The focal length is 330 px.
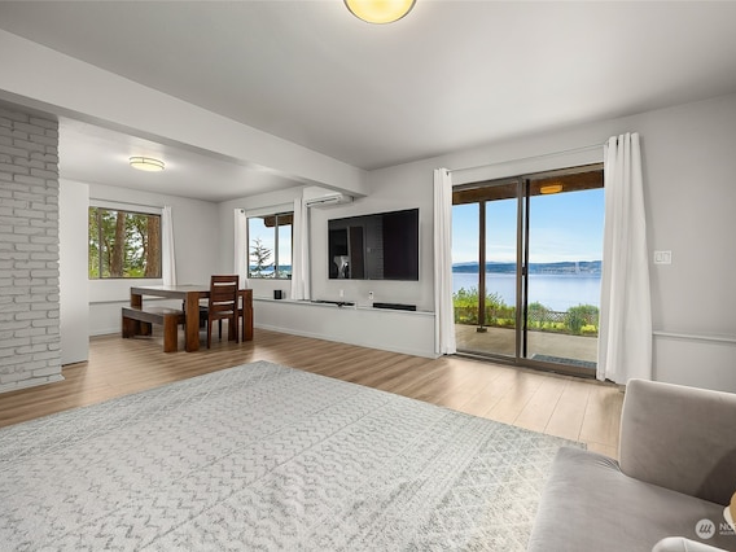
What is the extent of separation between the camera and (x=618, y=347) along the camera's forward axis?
3.13 m

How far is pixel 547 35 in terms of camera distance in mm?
2113

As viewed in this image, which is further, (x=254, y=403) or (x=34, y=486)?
(x=254, y=403)

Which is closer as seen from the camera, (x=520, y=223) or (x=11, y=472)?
(x=11, y=472)

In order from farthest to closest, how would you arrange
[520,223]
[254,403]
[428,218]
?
[428,218] > [520,223] > [254,403]

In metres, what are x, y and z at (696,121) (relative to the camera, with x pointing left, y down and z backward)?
(-2.93, -1.38, -2.88)

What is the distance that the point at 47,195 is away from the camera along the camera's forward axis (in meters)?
3.39

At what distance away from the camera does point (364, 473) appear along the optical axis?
181 centimetres

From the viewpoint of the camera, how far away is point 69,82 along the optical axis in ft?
8.07

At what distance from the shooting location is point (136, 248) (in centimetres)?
672

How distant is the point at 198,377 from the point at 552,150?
446 cm

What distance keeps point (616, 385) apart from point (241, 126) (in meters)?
4.61

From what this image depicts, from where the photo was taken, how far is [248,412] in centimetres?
262

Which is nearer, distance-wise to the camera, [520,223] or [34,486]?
[34,486]

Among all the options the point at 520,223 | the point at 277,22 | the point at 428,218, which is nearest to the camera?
the point at 277,22

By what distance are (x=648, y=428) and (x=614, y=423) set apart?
161cm

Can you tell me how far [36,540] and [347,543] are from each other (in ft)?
4.12

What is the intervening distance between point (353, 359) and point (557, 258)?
112 inches

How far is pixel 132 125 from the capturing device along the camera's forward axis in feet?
9.04

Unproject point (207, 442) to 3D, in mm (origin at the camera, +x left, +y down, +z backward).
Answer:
(1022, 1068, -2165)

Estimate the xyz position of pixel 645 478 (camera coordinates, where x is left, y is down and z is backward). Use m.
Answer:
(-0.95, 0.69, -1.11)

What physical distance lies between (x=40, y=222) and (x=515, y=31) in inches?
174

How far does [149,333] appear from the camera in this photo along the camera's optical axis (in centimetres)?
584
